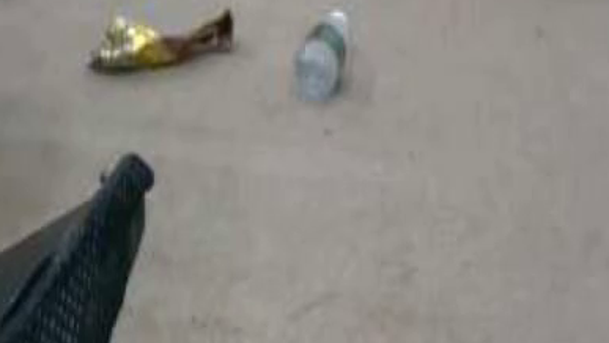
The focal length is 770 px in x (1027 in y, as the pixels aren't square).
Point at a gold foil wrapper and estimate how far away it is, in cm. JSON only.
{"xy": [132, 46], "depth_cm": 99.2}
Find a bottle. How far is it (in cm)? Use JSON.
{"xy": [326, 46], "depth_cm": 98.0}
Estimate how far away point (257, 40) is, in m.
1.110
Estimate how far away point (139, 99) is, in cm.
95.3
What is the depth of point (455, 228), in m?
0.799
